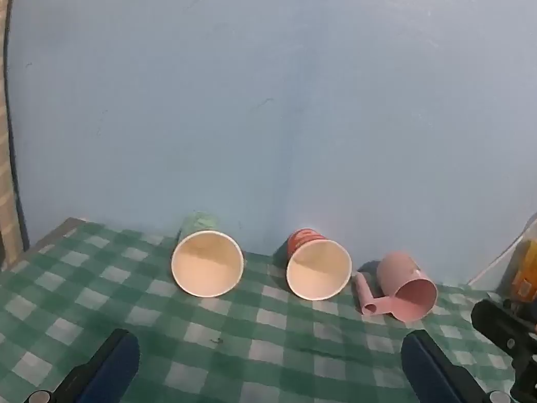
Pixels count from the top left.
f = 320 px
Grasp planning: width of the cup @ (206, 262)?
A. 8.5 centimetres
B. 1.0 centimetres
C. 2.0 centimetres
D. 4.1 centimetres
A
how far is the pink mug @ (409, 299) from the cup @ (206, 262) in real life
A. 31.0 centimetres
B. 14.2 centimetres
A
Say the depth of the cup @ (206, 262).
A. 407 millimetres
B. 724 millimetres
A
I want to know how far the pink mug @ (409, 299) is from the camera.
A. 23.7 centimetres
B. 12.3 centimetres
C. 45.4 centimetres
C
